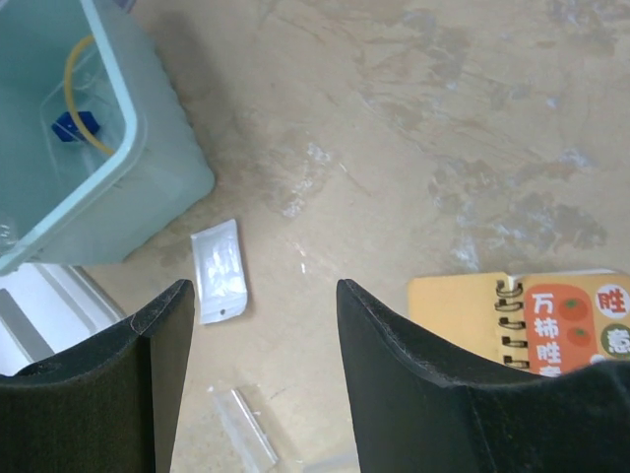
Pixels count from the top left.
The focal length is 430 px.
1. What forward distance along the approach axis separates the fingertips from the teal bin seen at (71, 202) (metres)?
It's 0.155 metres.
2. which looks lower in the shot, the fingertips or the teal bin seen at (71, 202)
The fingertips are lower in the shot.
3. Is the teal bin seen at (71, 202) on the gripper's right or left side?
It's left for the teal bin seen at (71, 202).
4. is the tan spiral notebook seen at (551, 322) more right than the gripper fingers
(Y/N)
Y
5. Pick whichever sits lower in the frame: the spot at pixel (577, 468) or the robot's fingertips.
The spot at pixel (577, 468) is lower in the frame.
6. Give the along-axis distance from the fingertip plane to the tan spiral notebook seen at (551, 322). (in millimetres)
I'd say 51 millimetres.
